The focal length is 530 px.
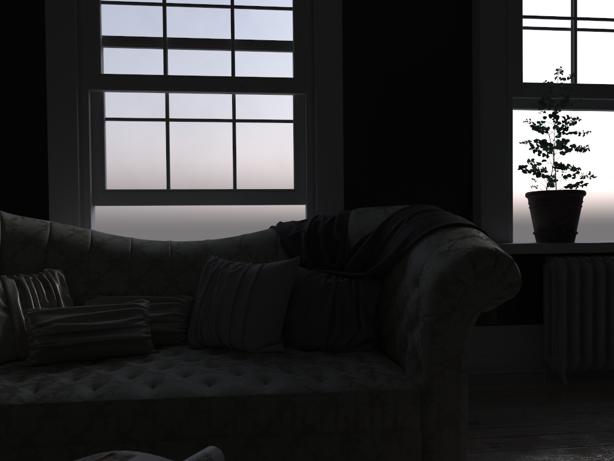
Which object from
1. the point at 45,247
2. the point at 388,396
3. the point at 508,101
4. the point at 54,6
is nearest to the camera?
the point at 388,396

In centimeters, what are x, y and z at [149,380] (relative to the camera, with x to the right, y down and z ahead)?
(-60, 53, 203)

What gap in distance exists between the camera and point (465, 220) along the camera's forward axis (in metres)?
2.38

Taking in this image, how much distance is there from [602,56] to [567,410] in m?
2.43

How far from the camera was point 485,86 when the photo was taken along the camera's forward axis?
3.55 meters

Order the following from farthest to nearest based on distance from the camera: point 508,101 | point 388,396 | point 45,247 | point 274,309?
point 508,101 > point 45,247 > point 274,309 > point 388,396

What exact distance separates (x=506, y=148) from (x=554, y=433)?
188cm

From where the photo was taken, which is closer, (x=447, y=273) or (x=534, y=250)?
(x=447, y=273)

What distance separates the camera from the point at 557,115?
11.1 feet

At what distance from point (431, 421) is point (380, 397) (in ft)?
0.70

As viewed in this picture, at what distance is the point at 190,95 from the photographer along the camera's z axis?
136 inches

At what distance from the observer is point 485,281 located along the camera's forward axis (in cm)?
197

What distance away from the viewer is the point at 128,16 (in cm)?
335

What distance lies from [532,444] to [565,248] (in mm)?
1479

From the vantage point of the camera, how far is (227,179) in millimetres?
3493

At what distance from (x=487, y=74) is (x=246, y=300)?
7.58 feet

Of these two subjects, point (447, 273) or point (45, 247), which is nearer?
point (447, 273)

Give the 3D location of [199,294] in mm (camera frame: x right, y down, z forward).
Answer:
(-536, 265, 2646)

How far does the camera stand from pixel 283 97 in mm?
3523

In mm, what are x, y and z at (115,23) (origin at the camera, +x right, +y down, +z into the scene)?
(-1206, -1368, 3348)

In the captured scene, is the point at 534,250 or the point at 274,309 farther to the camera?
the point at 534,250

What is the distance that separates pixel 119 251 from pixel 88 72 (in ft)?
4.12

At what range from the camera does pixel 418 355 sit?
80.8 inches
